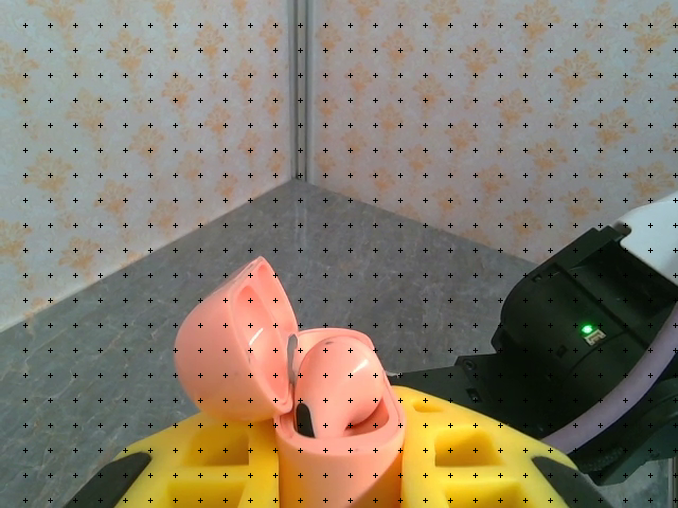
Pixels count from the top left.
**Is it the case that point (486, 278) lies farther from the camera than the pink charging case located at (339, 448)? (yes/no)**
Yes.

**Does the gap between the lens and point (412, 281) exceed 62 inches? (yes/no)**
No.

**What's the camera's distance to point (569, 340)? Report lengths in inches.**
About 7.0 inches.

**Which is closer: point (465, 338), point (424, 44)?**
Point (465, 338).

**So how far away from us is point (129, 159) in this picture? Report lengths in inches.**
About 23.9 inches.

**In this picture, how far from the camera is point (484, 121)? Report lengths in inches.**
About 26.7 inches.

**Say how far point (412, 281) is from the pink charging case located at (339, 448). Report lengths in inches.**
About 23.0 inches.

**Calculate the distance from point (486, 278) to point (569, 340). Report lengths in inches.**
About 19.1 inches.

